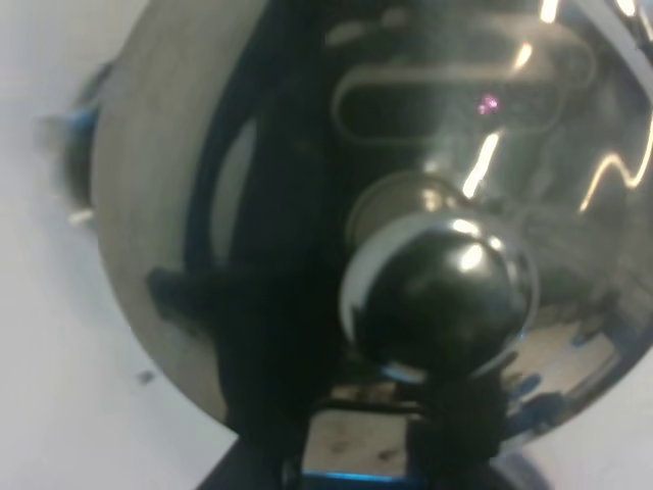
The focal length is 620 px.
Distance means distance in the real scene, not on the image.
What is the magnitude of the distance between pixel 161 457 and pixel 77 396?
5.1 cm

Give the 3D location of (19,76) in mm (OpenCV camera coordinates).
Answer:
(-135, -75, 270)

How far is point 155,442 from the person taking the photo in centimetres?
30.0

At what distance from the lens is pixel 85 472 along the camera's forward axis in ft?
1.030

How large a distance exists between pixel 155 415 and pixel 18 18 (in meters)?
0.186

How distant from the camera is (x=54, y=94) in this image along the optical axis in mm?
269

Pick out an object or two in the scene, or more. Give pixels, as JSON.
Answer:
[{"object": "teapot", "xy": [185, 204]}]

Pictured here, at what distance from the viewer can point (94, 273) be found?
0.941ft

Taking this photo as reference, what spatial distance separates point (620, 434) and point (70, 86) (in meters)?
0.267

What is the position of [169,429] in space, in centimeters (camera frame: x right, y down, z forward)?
(-7.7, 8.6, 29.7)

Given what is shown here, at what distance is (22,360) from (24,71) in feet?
0.453

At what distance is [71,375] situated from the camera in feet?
0.994

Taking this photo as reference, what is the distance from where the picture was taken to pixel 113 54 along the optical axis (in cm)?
25.9

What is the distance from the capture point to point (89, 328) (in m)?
0.295

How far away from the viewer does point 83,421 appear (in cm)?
30.8
